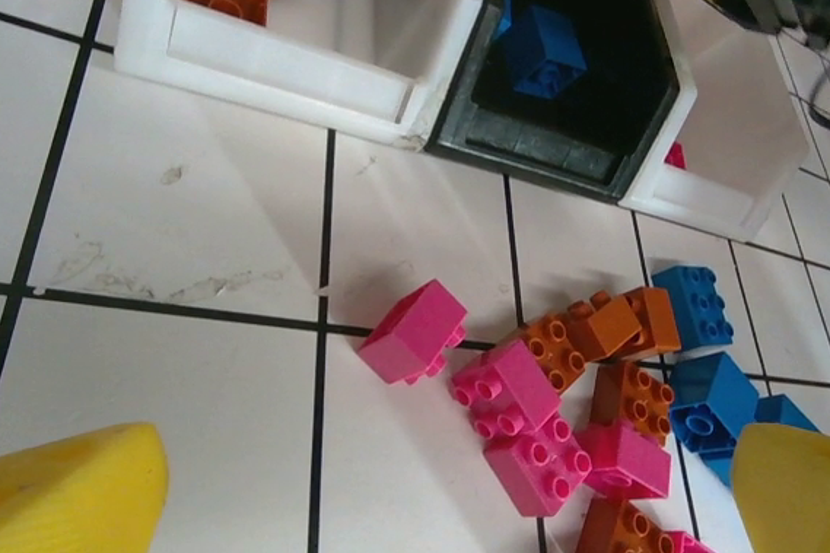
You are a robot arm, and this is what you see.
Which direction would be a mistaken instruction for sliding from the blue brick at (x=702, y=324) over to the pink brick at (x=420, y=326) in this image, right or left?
Right
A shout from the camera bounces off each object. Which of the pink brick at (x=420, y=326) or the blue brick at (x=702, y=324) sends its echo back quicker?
The pink brick
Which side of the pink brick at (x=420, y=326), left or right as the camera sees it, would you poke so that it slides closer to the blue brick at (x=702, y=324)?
Left
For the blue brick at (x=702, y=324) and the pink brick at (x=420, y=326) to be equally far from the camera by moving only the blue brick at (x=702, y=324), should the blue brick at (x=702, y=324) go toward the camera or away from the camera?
Toward the camera
